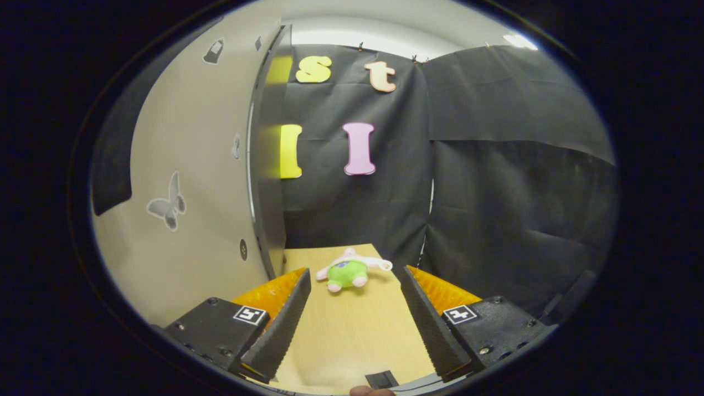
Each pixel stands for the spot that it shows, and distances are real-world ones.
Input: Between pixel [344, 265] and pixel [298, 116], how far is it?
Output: roughly 65.6 cm
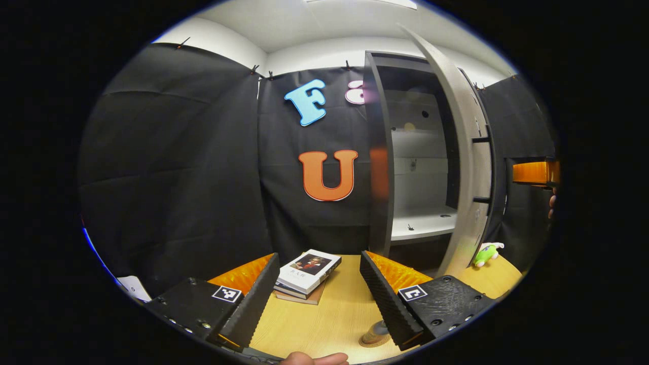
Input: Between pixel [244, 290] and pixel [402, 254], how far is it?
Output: roughly 63.8 cm
